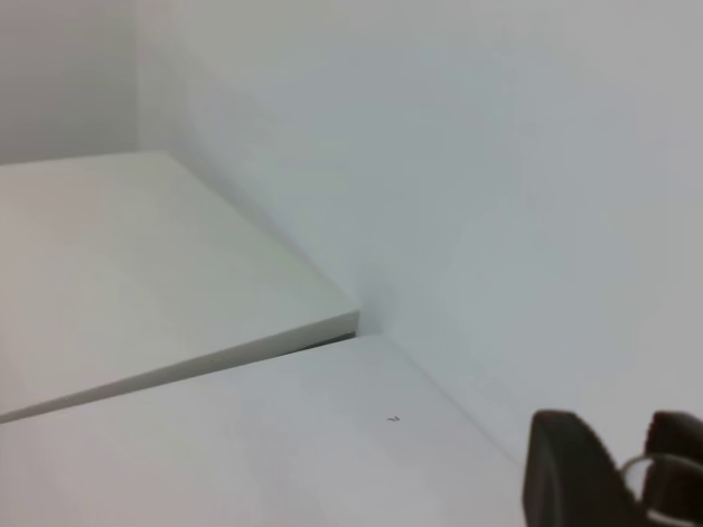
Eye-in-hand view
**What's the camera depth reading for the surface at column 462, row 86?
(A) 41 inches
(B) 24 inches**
(B) 24 inches

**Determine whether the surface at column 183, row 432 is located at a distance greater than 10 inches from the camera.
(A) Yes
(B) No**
(A) Yes

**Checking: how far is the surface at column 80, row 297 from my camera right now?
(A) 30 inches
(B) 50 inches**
(A) 30 inches

